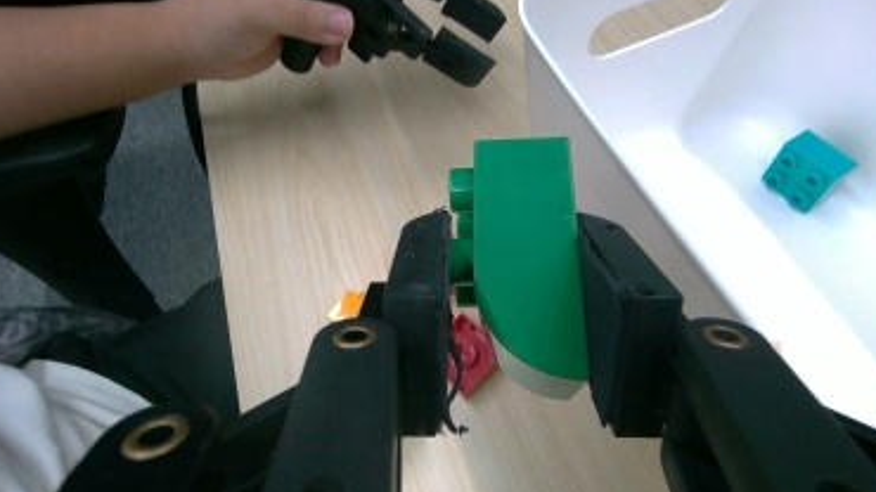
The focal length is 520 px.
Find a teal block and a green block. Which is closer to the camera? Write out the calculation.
Teal block: at (806, 169), depth ≈ 27.7 cm
Green block: at (526, 268), depth ≈ 9.7 cm
Compare the depths: 9.7 < 27.7
Closer: green block
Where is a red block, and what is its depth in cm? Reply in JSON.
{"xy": [477, 351], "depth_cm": 26.6}
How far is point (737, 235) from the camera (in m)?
0.291
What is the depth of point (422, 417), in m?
0.079
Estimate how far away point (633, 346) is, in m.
0.075
